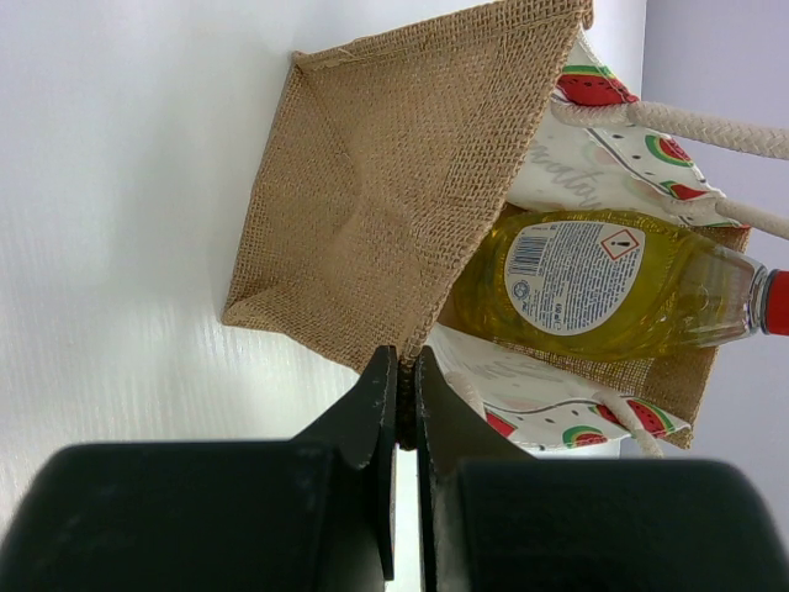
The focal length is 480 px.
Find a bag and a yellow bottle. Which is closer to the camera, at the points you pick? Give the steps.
Bag: pixel (403, 128), depth ≈ 16.4 cm
Yellow bottle: pixel (607, 286), depth ≈ 26.2 cm
Comparison: 16.4 < 26.2
Closer: bag
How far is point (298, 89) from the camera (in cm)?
23.1
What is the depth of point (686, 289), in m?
0.241
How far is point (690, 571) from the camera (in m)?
0.029
